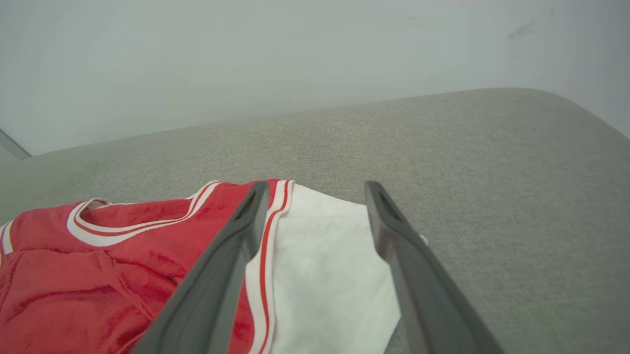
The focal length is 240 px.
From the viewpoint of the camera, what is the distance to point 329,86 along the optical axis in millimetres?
530

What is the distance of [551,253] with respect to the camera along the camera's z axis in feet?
0.524

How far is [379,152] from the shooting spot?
263 millimetres

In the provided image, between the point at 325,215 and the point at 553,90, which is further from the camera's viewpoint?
the point at 553,90

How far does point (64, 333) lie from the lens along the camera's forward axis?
158 millimetres

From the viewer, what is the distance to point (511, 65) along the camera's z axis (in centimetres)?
48.0

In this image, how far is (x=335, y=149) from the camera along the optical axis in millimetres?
281

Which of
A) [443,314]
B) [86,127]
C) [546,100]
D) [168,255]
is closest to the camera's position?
[443,314]

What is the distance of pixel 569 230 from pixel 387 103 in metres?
0.259

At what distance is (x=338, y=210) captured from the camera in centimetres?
20.6

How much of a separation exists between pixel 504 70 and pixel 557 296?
0.520 meters

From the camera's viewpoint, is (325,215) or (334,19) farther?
(334,19)

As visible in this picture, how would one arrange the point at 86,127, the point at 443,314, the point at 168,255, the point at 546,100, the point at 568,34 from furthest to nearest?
the point at 86,127 → the point at 568,34 → the point at 546,100 → the point at 168,255 → the point at 443,314

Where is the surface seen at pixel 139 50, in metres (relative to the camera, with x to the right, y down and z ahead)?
(-0.370, -0.266, 0.494)

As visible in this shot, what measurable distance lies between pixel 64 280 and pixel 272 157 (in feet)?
0.704

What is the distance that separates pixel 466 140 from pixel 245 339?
0.276m

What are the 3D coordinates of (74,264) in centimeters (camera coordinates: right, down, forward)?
(-20.2, 7.6, 19.2)

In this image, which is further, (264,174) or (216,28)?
(216,28)

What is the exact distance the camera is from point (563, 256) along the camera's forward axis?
157mm

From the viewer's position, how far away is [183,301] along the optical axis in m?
0.059

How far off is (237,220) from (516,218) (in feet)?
0.692

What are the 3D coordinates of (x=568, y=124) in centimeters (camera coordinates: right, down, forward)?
(30.0, -5.9, 26.7)

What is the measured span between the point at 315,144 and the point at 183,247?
0.178 metres
